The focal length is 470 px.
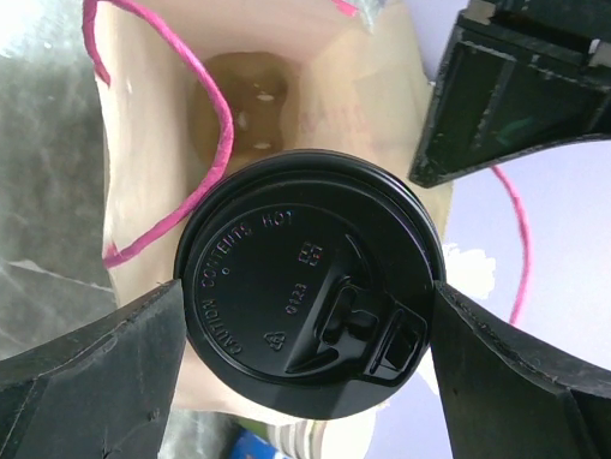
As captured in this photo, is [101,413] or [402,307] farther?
[402,307]

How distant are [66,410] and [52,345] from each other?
20 millimetres

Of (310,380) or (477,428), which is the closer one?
(477,428)

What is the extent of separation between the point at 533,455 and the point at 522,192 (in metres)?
0.763

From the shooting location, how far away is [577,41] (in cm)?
16.0

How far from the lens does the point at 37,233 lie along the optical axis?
363mm

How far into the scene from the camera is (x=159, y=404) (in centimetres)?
12.3

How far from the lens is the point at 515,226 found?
29.37 inches

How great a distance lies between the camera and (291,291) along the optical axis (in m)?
0.142

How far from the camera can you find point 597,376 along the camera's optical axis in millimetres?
73

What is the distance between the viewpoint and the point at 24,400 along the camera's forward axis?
70mm

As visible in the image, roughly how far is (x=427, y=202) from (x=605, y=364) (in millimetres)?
540

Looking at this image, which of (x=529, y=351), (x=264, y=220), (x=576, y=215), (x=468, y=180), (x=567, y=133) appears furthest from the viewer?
(x=468, y=180)

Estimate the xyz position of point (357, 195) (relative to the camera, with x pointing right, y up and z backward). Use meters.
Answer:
(0.015, 0.010, -0.135)

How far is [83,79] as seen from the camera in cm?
37.8

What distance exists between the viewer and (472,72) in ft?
0.628

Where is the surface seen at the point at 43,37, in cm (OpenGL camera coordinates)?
(-19.2, 14.1, -35.2)

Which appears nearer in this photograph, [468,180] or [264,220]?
[264,220]

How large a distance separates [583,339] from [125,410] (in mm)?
692

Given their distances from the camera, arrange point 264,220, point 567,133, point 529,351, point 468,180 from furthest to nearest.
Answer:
point 468,180 → point 567,133 → point 264,220 → point 529,351

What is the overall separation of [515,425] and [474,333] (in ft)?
0.079

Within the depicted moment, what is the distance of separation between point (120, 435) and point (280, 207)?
0.070 meters

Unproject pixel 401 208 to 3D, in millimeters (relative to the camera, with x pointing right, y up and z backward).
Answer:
(28, 6, -138)
